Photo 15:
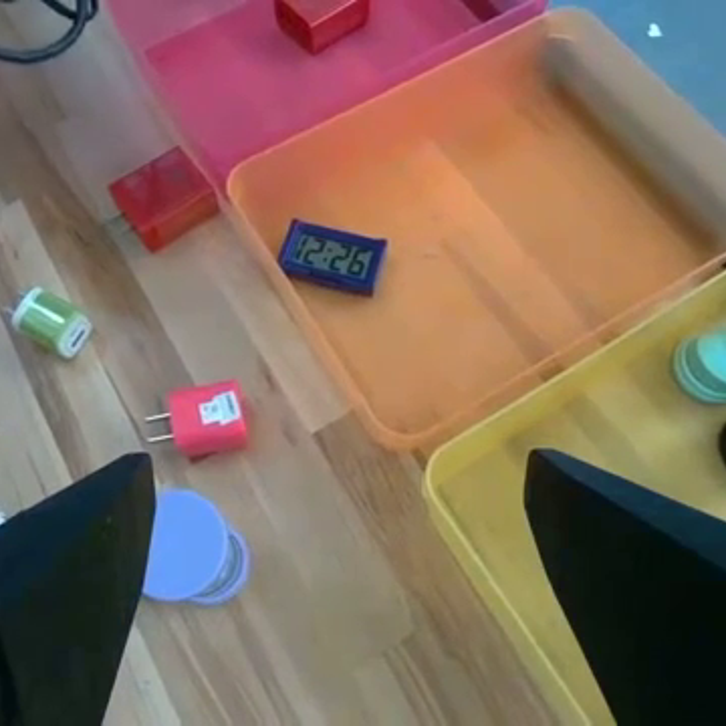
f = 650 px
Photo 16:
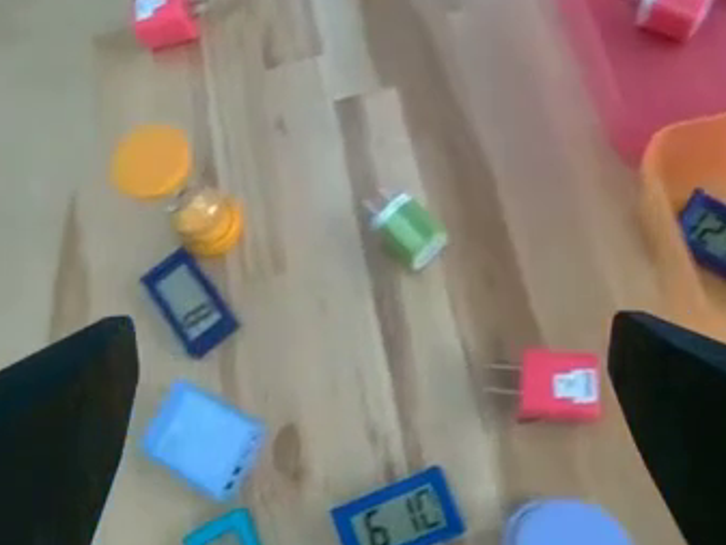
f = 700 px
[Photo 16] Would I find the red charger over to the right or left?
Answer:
Right.
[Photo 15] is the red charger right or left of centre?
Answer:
Left.
